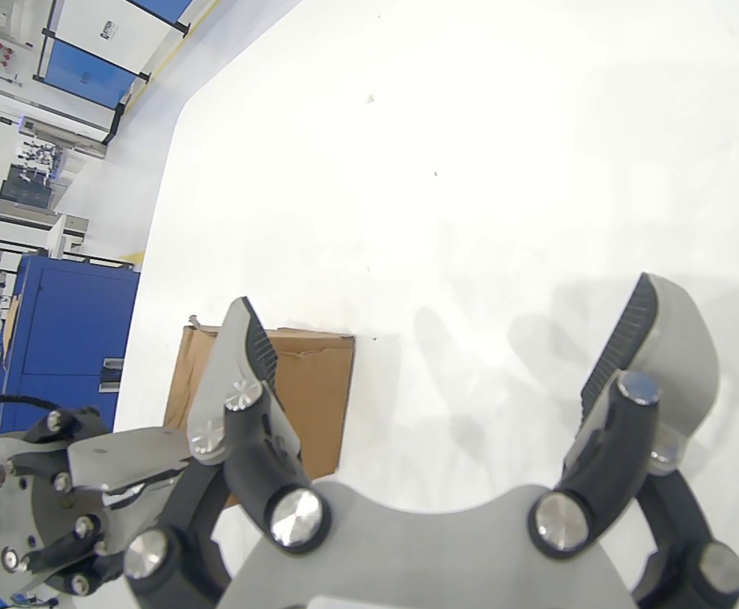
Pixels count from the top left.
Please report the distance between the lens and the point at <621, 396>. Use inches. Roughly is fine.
3 inches
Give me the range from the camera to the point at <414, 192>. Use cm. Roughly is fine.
23 centimeters
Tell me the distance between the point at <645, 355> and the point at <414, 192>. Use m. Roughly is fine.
0.18 meters
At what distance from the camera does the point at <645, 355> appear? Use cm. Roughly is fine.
7 centimeters
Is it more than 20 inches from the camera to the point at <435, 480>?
No
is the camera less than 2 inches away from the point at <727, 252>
No
